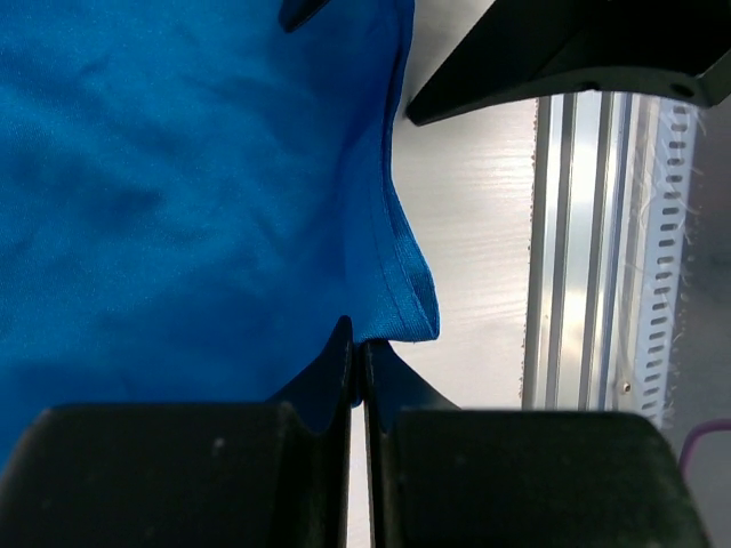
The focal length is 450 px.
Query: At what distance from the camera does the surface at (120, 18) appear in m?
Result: Close to 0.164m.
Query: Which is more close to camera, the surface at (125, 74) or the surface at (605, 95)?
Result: Pretty sure it's the surface at (125, 74).
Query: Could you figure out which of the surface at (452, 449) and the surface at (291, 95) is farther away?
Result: The surface at (291, 95), I'd say.
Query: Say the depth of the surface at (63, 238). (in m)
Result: 0.168m.
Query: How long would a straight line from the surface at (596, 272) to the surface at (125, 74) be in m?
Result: Roughly 0.278m.
